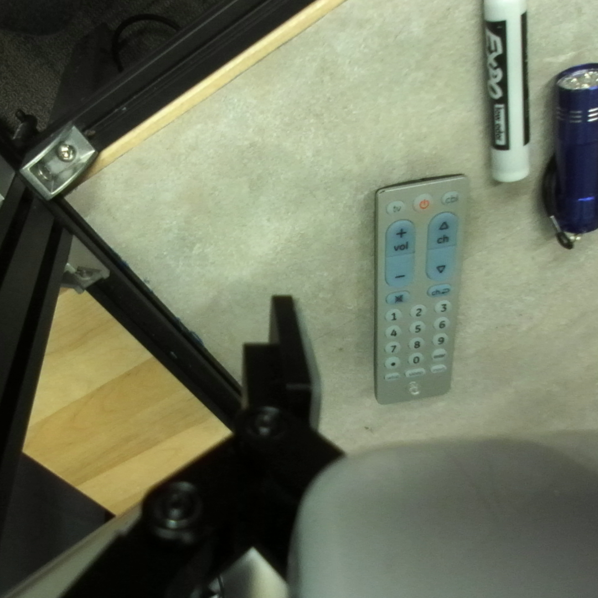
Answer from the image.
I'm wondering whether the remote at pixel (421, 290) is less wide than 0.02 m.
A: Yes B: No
B: No
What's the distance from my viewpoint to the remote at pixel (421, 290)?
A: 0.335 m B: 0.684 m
A: 0.335 m
